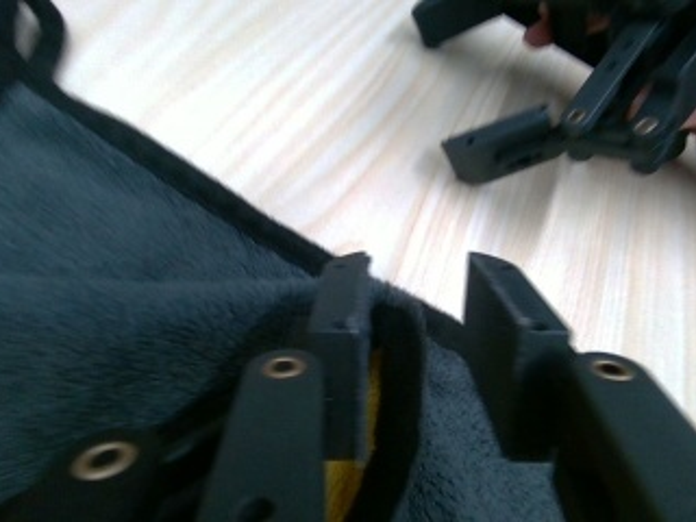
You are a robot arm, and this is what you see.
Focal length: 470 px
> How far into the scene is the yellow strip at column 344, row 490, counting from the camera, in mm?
97 mm
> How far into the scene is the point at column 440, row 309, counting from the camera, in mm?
147 mm
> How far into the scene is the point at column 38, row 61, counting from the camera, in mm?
160 mm
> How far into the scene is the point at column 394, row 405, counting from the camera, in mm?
114 mm
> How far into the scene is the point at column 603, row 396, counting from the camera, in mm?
60 mm
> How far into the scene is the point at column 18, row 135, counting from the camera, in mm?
144 mm
